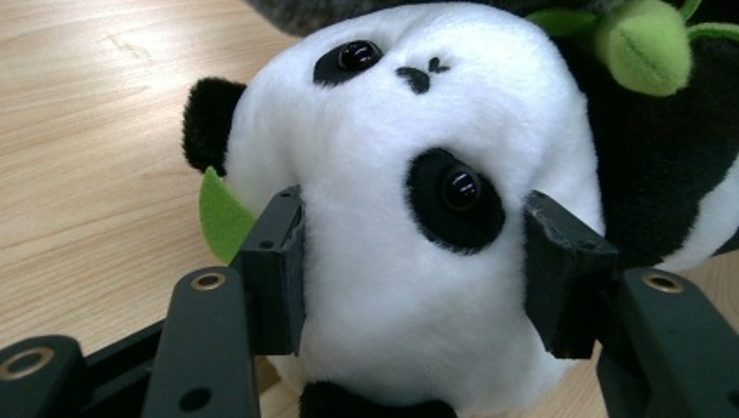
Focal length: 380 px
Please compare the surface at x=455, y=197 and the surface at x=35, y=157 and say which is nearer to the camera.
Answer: the surface at x=455, y=197
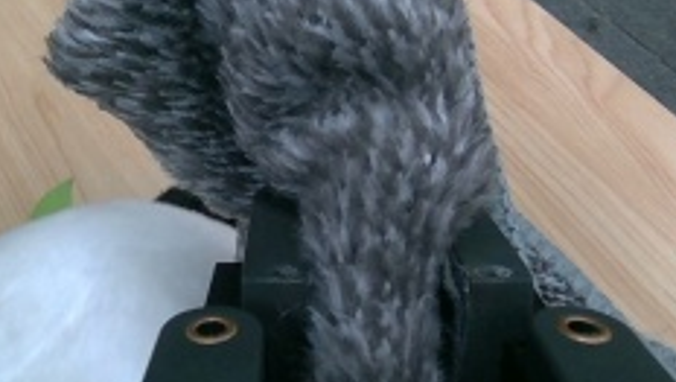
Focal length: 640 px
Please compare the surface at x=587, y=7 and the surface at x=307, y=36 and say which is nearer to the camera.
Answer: the surface at x=307, y=36
